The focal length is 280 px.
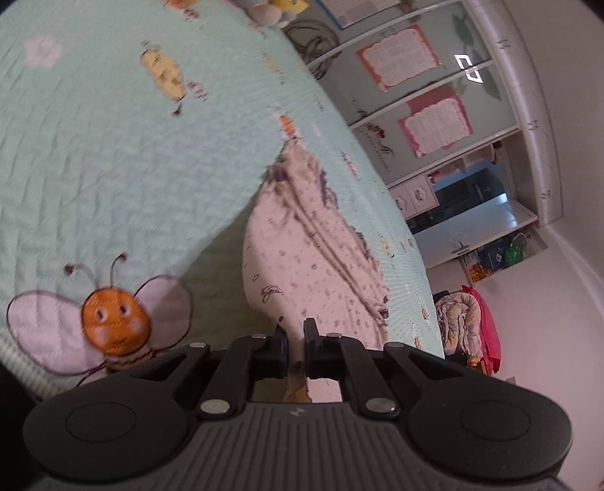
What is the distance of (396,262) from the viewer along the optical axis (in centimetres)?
107.6

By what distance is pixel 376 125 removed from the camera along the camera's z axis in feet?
7.392

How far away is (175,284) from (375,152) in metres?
2.527

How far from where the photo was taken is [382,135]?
7.515 feet

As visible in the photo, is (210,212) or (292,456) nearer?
(292,456)

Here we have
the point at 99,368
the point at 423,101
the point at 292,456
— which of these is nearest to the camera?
the point at 292,456

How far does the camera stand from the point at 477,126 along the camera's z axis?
6.604 feet

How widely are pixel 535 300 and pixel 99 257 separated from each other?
10.079 feet

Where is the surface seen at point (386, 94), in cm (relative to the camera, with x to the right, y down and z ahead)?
(77.5, -139.7, 207.2)

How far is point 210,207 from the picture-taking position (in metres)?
0.301

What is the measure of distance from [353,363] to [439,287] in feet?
10.426

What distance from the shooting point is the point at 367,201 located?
101.9 centimetres

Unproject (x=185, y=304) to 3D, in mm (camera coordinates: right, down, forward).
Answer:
(-95, 42, 223)

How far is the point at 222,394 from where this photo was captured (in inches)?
2.62

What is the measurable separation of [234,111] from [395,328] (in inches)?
26.04

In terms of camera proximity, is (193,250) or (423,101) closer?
(193,250)

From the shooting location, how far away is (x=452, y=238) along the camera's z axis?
301.3cm
